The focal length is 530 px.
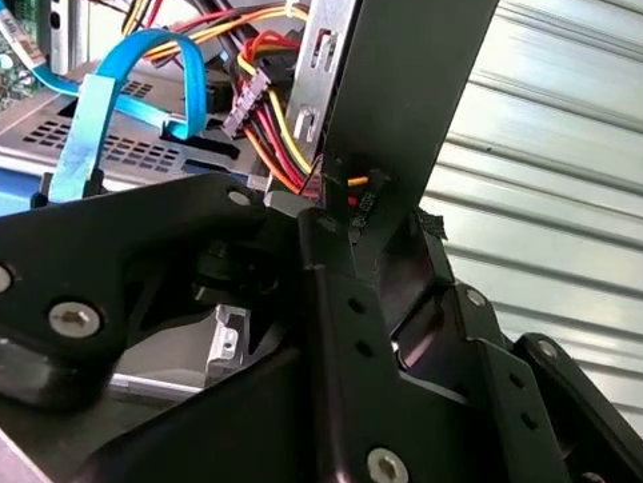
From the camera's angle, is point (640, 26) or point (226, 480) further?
point (640, 26)

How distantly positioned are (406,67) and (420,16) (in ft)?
0.04

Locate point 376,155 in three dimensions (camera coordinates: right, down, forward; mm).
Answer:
(17, -26, 163)

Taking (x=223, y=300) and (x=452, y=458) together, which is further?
(x=223, y=300)

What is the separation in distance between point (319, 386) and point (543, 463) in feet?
0.12

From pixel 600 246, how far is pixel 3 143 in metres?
0.38

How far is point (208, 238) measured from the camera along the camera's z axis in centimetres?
10.3

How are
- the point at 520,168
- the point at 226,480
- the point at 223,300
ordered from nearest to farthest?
the point at 226,480 < the point at 223,300 < the point at 520,168

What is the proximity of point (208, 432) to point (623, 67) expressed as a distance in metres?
0.35

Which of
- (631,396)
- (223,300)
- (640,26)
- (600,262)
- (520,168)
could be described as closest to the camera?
(223,300)

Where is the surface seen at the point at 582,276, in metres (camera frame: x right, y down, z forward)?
(0.202, 0.027, 0.401)

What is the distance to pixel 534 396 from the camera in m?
0.09

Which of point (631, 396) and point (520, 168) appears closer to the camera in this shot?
point (520, 168)

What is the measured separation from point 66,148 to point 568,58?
296 millimetres

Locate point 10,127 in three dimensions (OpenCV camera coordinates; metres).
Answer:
(-0.126, -0.046, 0.217)

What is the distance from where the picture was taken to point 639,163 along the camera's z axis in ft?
1.16

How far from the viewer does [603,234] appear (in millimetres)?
381

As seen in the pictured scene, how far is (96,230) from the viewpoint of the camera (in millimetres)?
84

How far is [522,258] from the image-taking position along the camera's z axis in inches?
15.48

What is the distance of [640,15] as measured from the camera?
305mm

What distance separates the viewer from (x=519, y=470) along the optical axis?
0.240 ft

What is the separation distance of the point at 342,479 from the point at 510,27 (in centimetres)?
31.3

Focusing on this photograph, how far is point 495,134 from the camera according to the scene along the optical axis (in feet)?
1.13
